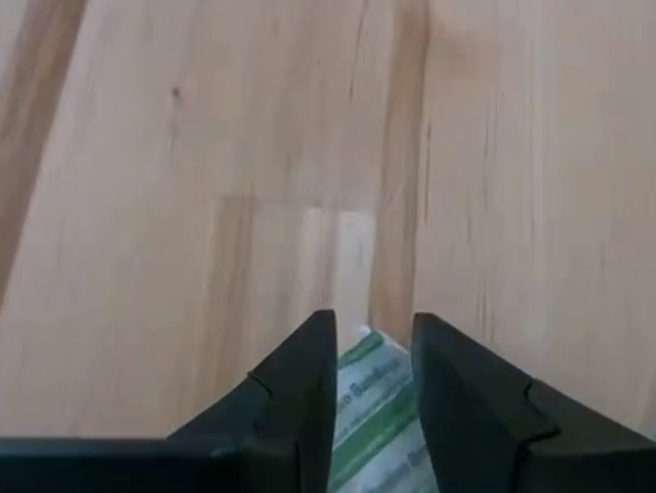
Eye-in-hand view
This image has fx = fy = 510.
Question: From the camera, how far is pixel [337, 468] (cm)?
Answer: Roughly 12.1 centimeters.

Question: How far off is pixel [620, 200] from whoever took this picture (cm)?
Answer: I'd say 14.9 centimeters.

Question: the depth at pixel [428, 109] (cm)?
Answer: 15.5 centimeters from the camera.

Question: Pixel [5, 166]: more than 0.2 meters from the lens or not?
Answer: No.

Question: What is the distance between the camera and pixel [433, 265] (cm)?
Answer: Approximately 14.1 centimeters.

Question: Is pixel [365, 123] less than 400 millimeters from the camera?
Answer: Yes.

